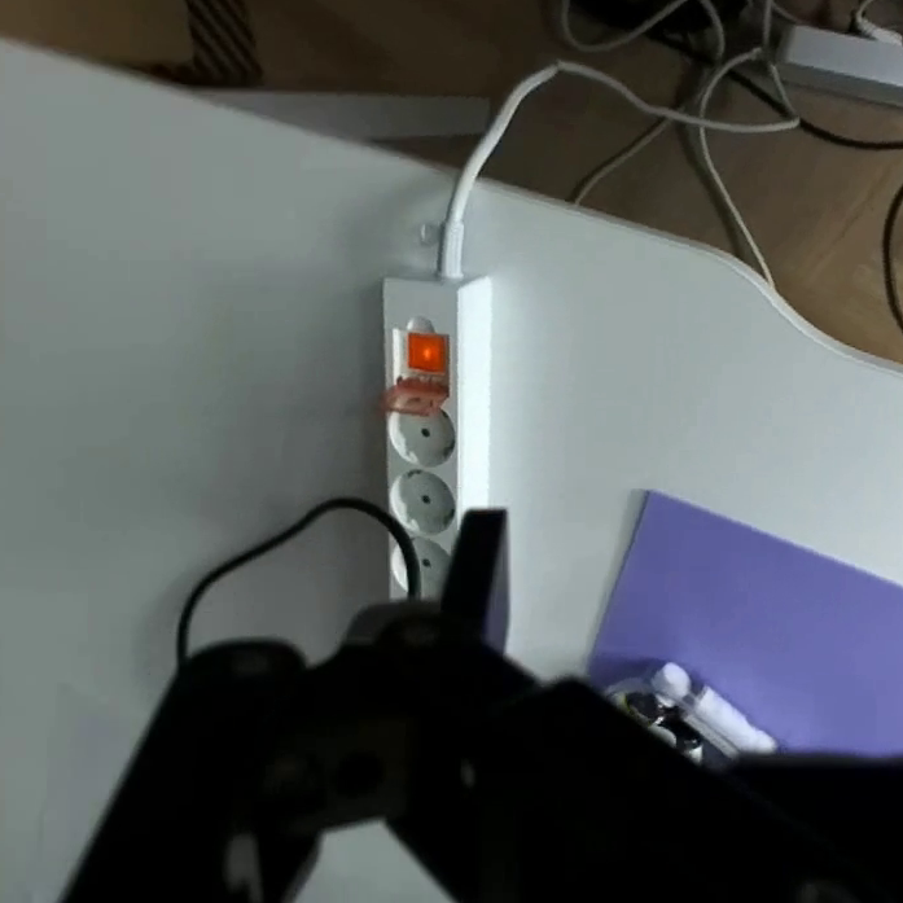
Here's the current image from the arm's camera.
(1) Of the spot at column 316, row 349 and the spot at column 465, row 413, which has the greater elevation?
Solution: It's the spot at column 465, row 413.
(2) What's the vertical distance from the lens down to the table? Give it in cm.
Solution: It's 49.1cm up.
